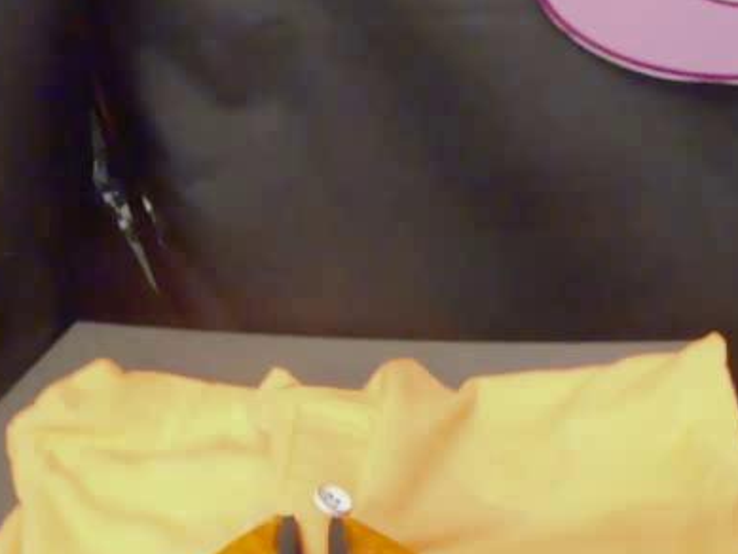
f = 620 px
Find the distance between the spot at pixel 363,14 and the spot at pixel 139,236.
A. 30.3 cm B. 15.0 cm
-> A
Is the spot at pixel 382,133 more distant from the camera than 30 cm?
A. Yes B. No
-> A
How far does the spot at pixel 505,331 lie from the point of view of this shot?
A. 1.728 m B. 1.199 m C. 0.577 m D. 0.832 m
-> C
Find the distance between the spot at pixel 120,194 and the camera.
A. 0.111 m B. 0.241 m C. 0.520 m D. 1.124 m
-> C
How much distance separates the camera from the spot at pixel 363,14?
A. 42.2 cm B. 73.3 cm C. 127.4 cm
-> A
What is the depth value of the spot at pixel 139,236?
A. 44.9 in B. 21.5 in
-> B
